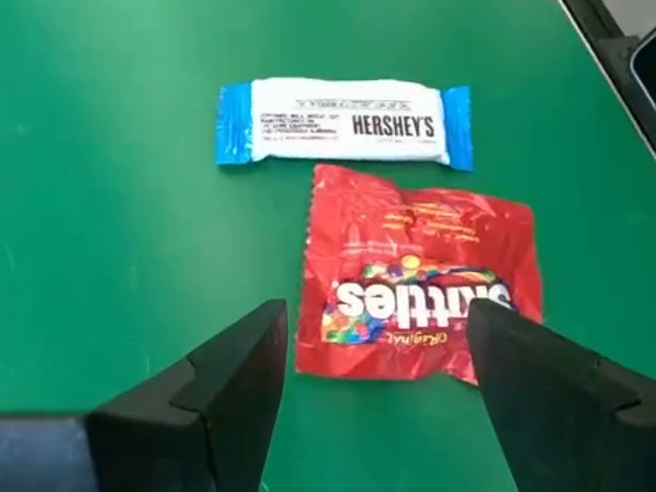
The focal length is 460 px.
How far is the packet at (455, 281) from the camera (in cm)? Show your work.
True span ≈ 8.0 cm
Edge pixels: (304, 268), (539, 289)
Span in the image = √((539 - 304)² + (289 - 268)²) = 236 px
Depth = focal length × true span / span in the image = 460 × 8.0 / 236 = 15.6 cm
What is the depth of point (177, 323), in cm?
14.1
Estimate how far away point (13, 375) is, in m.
0.129
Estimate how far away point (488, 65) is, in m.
0.197
